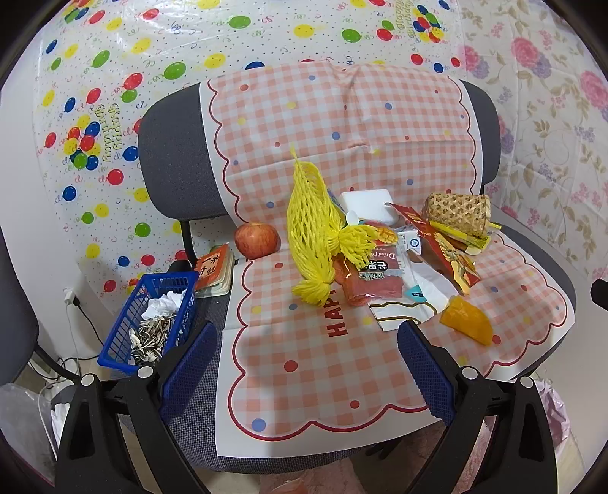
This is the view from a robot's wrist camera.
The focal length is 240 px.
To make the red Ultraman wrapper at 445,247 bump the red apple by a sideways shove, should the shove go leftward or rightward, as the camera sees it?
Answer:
leftward
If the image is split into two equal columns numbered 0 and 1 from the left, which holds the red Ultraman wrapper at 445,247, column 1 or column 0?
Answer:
column 1
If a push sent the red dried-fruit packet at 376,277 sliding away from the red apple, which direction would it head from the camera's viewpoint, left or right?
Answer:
right
